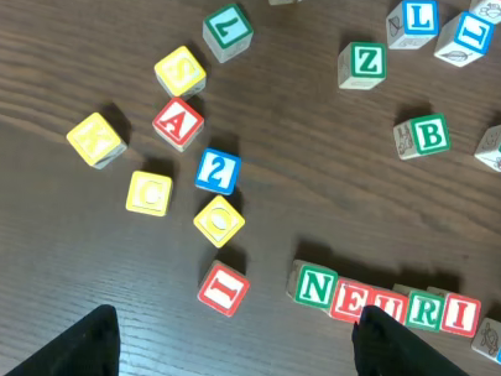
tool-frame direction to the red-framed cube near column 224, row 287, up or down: down
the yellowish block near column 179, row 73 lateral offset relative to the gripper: left by 0.042 meters
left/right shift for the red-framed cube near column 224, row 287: left by 0.007 meters
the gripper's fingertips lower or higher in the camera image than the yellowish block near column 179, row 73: lower
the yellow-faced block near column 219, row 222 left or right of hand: left
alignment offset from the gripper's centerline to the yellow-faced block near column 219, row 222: left by 0.011 meters / down by 0.086 meters
